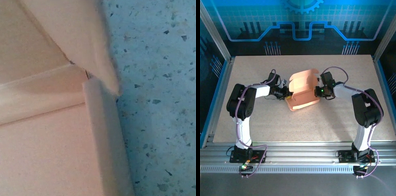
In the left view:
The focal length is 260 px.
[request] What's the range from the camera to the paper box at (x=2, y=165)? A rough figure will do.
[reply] 5 in.
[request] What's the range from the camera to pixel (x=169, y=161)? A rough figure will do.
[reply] 4 in.
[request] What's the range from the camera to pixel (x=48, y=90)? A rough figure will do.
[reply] 5 in.
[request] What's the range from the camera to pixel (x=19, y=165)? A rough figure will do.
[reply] 5 in.
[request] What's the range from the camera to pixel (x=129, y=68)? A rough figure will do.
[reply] 5 in.
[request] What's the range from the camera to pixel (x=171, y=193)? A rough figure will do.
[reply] 4 in.
